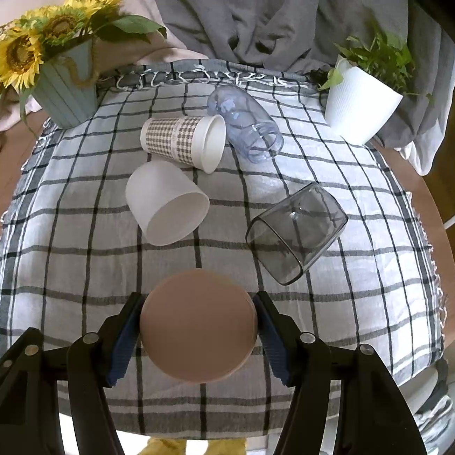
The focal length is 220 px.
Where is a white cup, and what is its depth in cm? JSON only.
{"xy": [167, 204], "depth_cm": 17.0}
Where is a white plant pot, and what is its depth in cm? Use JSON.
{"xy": [351, 103], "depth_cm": 24.4}
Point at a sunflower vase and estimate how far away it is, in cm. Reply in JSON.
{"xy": [65, 86], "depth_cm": 23.6}
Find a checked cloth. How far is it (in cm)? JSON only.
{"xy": [71, 251], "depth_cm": 22.0}
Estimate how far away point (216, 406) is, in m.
0.16
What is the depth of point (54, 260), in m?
0.22
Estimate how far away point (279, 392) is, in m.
0.16
